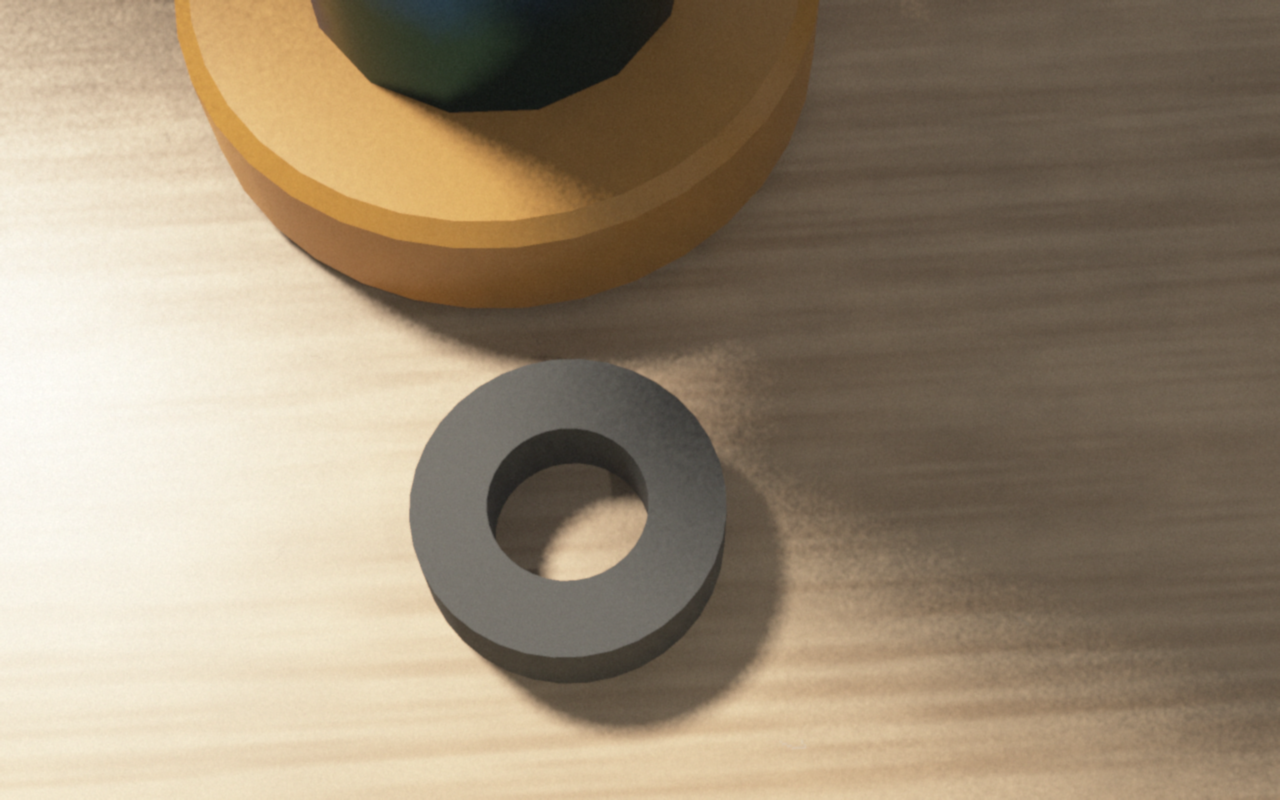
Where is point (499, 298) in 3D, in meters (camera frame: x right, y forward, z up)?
(-0.030, 0.391, 0.022)

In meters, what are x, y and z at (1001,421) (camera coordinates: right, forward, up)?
(0.076, 0.386, -0.005)

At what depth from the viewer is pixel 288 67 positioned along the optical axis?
38.5cm

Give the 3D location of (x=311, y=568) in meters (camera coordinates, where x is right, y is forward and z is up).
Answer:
(-0.067, 0.377, -0.035)

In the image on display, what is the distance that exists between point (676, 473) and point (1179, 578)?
10.5cm

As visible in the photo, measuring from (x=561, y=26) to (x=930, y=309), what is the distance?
0.103m

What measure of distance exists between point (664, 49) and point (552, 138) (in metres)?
0.032

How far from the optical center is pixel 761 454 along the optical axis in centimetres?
38.5

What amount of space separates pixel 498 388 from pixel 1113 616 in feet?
0.433

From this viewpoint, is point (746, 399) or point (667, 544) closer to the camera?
point (667, 544)

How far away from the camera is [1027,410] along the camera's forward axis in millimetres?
387

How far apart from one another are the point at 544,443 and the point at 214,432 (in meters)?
0.073

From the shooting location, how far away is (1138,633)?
0.367 m

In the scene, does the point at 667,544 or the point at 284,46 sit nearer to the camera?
the point at 667,544

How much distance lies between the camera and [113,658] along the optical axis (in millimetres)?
370

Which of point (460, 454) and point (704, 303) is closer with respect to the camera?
point (460, 454)

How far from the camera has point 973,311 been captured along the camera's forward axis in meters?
0.397

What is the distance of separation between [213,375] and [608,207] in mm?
95

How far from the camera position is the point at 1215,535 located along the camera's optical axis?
1.231 ft

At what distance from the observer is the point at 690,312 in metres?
0.398

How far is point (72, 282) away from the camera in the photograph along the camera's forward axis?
0.405 m
